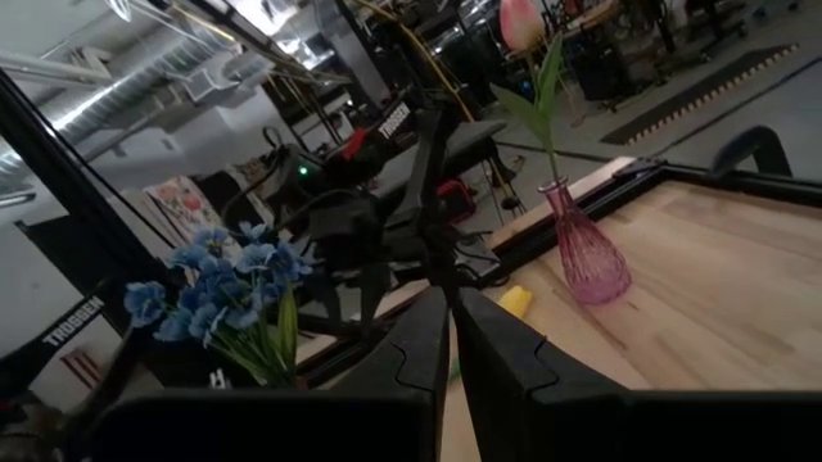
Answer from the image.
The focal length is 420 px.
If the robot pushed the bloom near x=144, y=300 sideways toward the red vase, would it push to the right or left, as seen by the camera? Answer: right
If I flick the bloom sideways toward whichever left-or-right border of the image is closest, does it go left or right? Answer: left
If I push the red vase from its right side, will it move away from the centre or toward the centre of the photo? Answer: toward the centre
